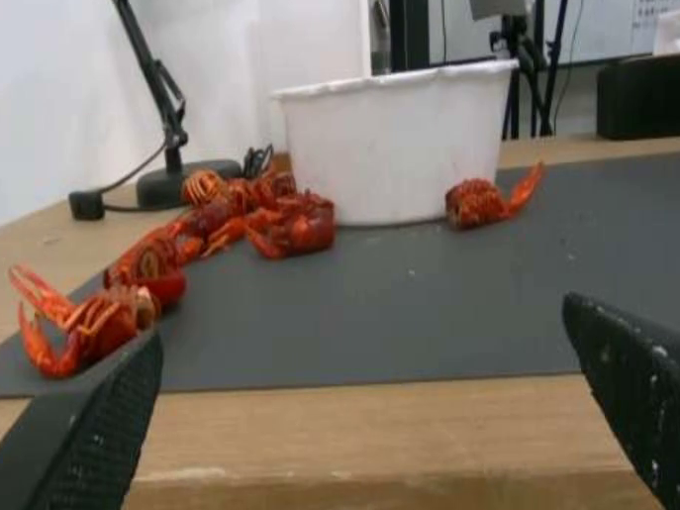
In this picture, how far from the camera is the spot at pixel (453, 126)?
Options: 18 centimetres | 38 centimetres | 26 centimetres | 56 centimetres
38 centimetres
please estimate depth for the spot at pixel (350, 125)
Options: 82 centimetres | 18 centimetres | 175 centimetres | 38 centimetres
38 centimetres
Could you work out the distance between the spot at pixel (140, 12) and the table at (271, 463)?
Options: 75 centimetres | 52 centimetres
75 centimetres
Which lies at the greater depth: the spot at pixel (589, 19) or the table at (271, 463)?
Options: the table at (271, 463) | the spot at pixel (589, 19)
the spot at pixel (589, 19)
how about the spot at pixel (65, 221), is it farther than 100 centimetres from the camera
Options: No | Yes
No
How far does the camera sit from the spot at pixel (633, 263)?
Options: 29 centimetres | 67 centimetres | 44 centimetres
29 centimetres
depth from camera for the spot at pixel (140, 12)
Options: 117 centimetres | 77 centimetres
77 centimetres
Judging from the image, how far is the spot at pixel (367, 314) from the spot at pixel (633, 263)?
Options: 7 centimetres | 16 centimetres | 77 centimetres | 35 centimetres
16 centimetres
